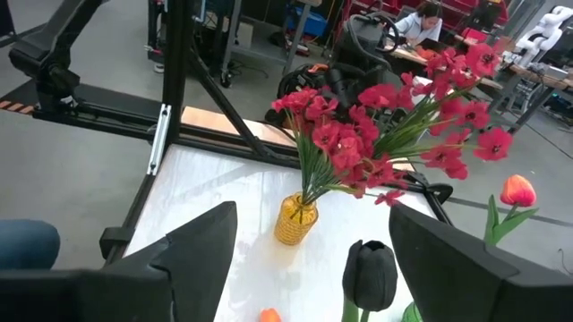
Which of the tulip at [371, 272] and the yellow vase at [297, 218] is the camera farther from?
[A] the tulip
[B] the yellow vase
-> B
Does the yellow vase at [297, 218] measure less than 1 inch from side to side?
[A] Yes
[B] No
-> B
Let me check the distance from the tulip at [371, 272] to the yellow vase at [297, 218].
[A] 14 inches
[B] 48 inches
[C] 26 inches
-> A
